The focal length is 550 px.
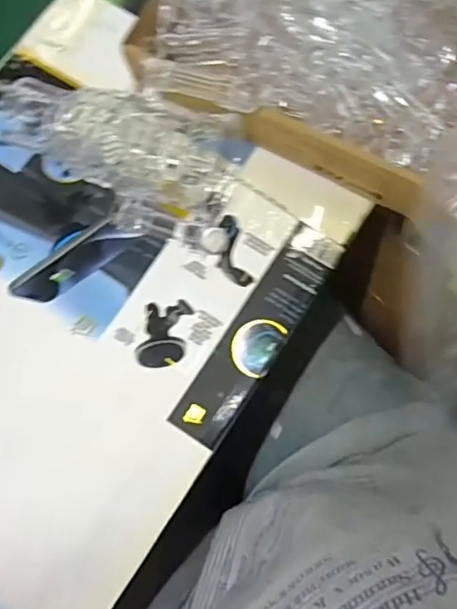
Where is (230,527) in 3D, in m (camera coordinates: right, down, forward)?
(0.002, 0.179, 0.459)

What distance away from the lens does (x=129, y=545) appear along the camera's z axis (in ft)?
1.284

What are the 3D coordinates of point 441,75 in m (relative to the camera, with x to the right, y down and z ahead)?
(0.160, -0.173, 0.393)

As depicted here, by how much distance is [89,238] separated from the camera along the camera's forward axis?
43.5cm

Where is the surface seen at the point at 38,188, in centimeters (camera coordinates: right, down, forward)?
(-15.2, -9.4, 44.8)

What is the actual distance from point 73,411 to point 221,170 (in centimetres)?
21.6

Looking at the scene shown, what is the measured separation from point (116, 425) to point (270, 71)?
28.4cm

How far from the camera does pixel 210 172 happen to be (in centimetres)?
44.1

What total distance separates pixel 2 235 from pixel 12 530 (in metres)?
0.217

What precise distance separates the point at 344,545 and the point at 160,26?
0.387 m

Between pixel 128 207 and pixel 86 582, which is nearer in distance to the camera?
pixel 86 582

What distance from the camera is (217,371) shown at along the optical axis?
1.355 feet

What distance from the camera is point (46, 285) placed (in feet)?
1.424

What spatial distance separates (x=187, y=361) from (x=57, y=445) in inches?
4.30

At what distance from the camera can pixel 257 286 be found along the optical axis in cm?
42.2

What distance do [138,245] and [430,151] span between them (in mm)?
232

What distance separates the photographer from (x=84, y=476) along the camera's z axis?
16.05 inches

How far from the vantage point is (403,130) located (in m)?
0.391

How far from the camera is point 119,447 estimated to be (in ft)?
1.343
